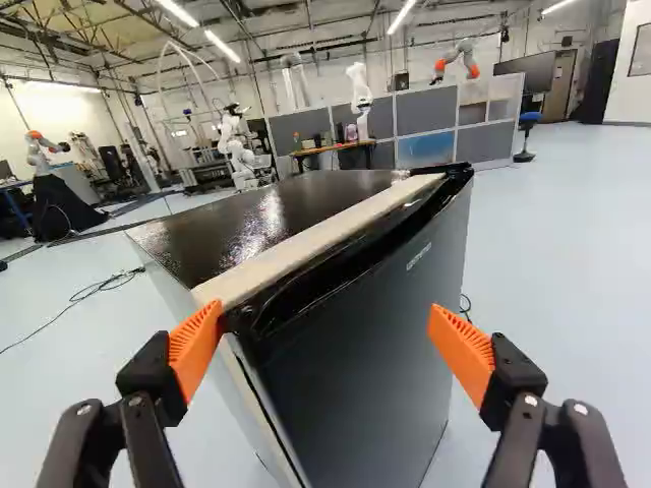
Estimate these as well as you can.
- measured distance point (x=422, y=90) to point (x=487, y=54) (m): 6.19
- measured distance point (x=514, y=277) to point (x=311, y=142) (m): 2.68
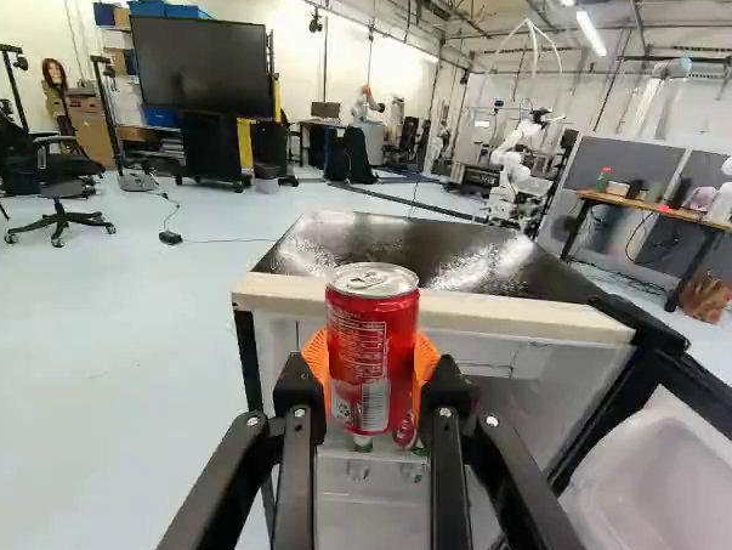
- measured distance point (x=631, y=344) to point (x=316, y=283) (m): 0.36
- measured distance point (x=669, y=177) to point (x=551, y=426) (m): 3.10
